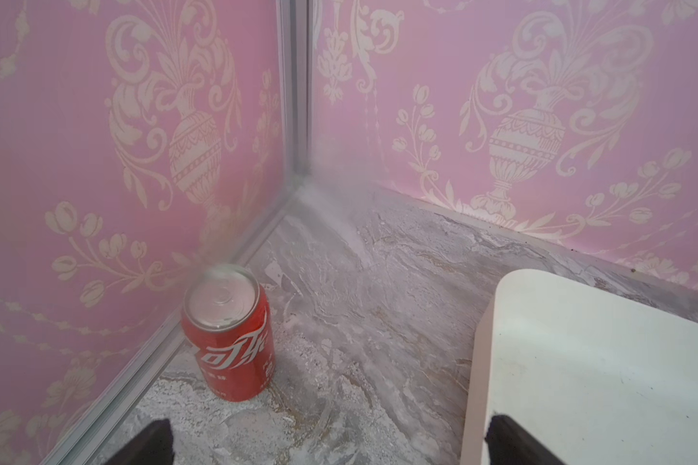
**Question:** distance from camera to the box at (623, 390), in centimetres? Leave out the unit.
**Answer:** 32.5

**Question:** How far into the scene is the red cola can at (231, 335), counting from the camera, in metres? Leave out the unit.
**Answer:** 0.221

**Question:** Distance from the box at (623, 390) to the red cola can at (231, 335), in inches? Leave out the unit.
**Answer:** 15.1

